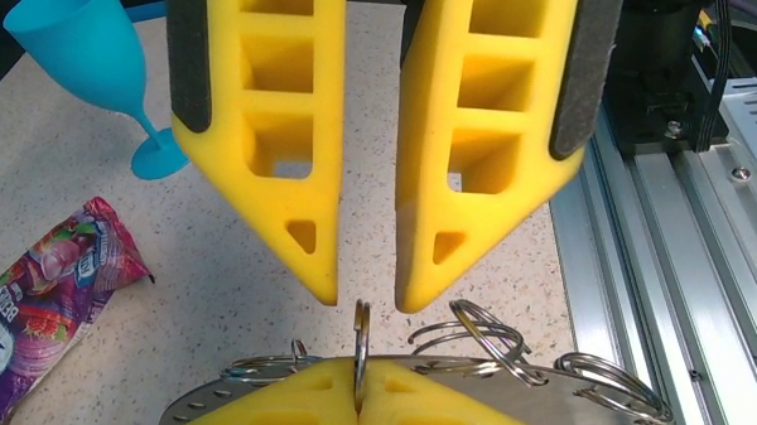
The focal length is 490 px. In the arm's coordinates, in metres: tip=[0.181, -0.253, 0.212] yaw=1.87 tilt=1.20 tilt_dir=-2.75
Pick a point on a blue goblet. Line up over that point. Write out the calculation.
Blue goblet: at (73, 27)
Going straight down, the gripper lands: below the picture
Error right in the picture: about -0.222 m
Error up in the picture: about 0.289 m
Picture right, in the arm's axes = (cos(yaw), sin(yaw)) = (cos(1.87), sin(1.87)) = (-0.295, 0.956)
Picture up, in the arm's axes = (-sin(yaw), cos(yaw)) = (-0.956, -0.295)
Move = error right * picture right + error up * picture up = -0.222 * (-0.295, 0.956) + 0.289 * (-0.956, -0.295) = (-0.211, -0.297) m
Target = tip + move = (0.181, -0.253) + (-0.211, -0.297) = (-0.030, -0.550) m
Distance to move = sqrt((-0.211)^2 + (-0.297)^2) = 0.364 m
Lined up already (within 0.02 m)? 0.364 >= 0.02, so no
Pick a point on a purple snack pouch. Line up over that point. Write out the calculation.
Purple snack pouch: at (38, 310)
Going straight down, the gripper lands: below the picture
Error right in the picture: about -0.272 m
Error up in the picture: about 0.132 m
Picture right, in the arm's axes = (cos(yaw), sin(yaw)) = (cos(1.87), sin(1.87)) = (-0.295, 0.956)
Picture up, in the arm's axes = (-sin(yaw), cos(yaw)) = (-0.956, -0.295)
Move = error right * picture right + error up * picture up = -0.272 * (-0.295, 0.956) + 0.132 * (-0.956, -0.295) = (-0.046, -0.299) m
Target = tip + move = (0.181, -0.253) + (-0.046, -0.299) = (0.135, -0.552) m
Distance to move = sqrt((-0.046)^2 + (-0.299)^2) = 0.303 m
Lined up already (within 0.02 m)? 0.303 >= 0.02, so no
